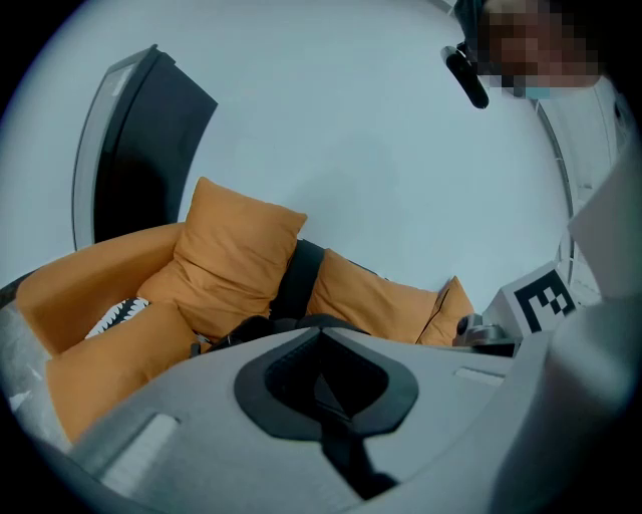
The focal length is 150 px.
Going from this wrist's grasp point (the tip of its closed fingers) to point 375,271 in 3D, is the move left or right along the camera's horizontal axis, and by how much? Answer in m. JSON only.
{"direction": "right", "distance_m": 0.240}

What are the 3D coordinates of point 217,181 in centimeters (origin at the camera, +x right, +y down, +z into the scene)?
(-43.8, -30.8, 53.2)

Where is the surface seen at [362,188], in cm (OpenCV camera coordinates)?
(16.4, -25.7, 55.4)

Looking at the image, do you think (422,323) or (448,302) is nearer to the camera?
(422,323)

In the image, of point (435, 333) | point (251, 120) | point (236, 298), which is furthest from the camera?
point (435, 333)

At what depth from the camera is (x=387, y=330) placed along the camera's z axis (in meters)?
0.46

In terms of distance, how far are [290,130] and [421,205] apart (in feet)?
2.04

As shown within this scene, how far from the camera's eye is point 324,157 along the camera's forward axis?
0.52 meters

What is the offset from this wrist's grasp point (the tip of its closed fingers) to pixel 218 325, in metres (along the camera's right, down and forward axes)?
(-0.282, 0.140, 0.228)

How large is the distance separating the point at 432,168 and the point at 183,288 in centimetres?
100.4

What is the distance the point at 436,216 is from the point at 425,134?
0.37 metres

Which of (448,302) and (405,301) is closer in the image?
(405,301)

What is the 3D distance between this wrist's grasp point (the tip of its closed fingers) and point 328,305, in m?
0.36

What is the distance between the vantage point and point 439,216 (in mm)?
582

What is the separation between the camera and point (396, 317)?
1.536 ft

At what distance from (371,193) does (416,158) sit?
263mm

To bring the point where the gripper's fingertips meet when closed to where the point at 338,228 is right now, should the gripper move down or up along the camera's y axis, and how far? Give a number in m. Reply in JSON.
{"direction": "up", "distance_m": 0.156}

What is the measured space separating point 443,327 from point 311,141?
3.332ft

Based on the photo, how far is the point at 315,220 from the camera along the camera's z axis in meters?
0.59

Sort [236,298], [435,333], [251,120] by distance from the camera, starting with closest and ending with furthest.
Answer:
[236,298]
[251,120]
[435,333]

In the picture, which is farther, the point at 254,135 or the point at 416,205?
the point at 416,205

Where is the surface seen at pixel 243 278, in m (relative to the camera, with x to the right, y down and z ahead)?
(-0.225, 0.072, 0.409)

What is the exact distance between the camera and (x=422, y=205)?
1.868ft

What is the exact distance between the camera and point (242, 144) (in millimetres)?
490

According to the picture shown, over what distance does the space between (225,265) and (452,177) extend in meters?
0.98

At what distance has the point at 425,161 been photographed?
512mm

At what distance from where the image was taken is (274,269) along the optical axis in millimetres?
460
